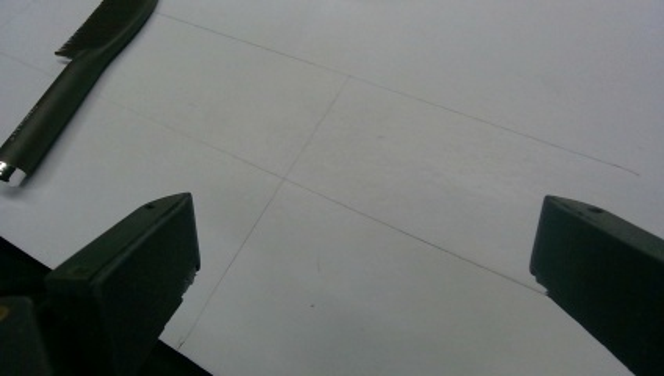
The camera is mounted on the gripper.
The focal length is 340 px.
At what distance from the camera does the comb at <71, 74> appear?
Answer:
24.4cm
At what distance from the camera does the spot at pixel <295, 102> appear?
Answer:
24.0cm
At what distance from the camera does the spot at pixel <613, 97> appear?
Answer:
22.7cm
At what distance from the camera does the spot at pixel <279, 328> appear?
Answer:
17.5cm
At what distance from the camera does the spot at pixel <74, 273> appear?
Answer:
5.9cm
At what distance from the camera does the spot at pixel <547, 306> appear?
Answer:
17.3cm
